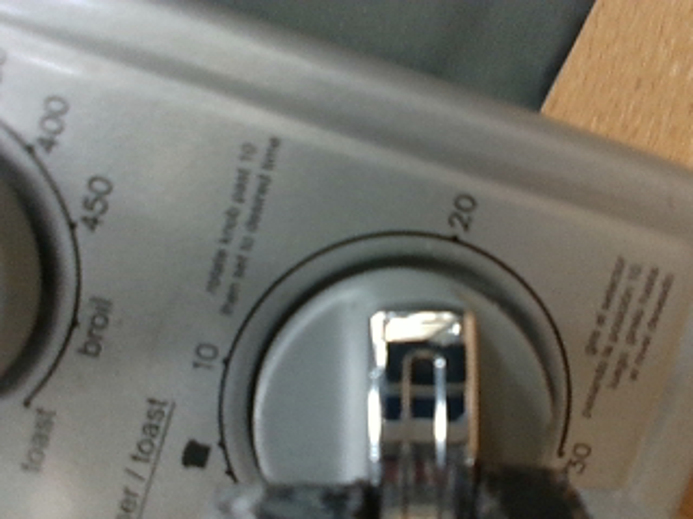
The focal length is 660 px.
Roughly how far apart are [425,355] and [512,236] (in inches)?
0.74

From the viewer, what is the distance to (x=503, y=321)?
0.253ft

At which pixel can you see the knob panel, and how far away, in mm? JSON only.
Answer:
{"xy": [195, 152], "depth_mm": 75}

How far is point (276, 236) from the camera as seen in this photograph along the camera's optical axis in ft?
0.251

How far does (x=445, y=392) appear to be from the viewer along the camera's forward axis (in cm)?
7.1

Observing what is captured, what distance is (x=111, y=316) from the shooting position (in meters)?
0.077

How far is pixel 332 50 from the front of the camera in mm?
76

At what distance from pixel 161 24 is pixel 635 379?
2.79 inches

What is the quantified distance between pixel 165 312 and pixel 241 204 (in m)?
0.015

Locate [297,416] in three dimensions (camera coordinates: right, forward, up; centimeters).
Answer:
(-0.7, 7.7, -1.8)

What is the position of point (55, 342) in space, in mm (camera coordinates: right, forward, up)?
(-35, 77, -10)

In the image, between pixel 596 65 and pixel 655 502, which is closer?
pixel 655 502

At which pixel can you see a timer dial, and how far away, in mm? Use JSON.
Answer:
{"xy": [315, 390], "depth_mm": 76}

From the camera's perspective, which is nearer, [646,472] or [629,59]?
[646,472]

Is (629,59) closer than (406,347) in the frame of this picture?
No

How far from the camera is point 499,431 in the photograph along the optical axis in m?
0.078

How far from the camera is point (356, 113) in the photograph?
2.97 inches

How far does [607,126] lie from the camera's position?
0.865ft
